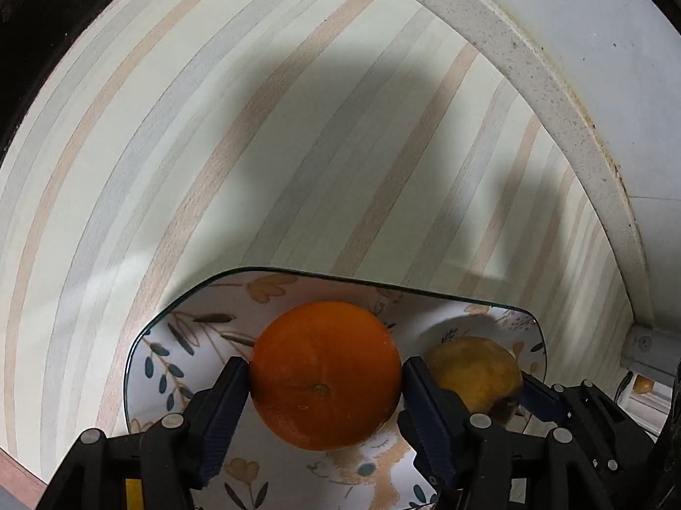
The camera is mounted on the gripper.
Prompt: depth check: the mandarin at [325, 363] vs the floral plate, which is farther
Tell me briefly.
Response: Farther: the floral plate

Prompt: Could a parallel gripper set to 140 mm close around the mandarin at [325, 363]?
Response: yes

